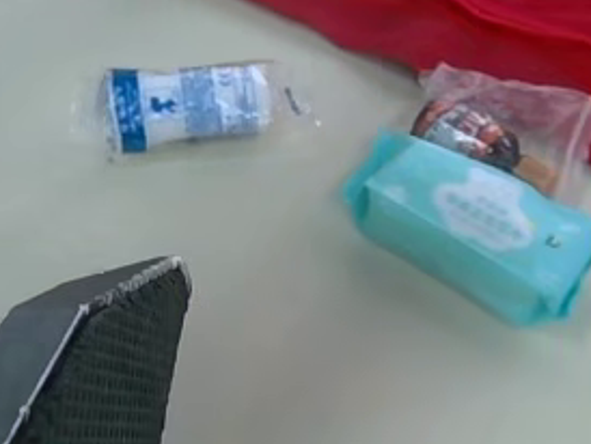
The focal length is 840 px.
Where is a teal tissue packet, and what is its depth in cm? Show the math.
Position in the image: (456, 216)
Edges: (368, 161), (579, 287)
Size in the image = √((579 − 368)² + (287 − 161)²) = 246 px
True size ≈ 9.3 cm
Depth = focal length × true size / size in the image = 840 × 9.3 / 246 = 31.8 cm
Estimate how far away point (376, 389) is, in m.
0.284
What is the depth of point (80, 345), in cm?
7.2
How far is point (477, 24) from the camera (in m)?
0.387
